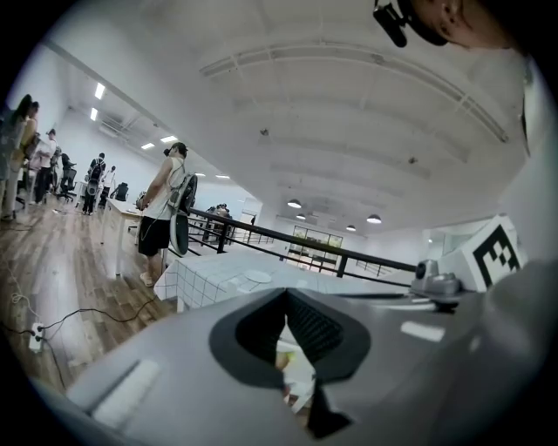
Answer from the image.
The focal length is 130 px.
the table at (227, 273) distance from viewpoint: 1.9 ft
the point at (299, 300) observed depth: 0.3 ft
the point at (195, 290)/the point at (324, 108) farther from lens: the point at (324, 108)
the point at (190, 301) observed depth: 1.6 ft
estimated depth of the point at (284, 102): 6.8 ft
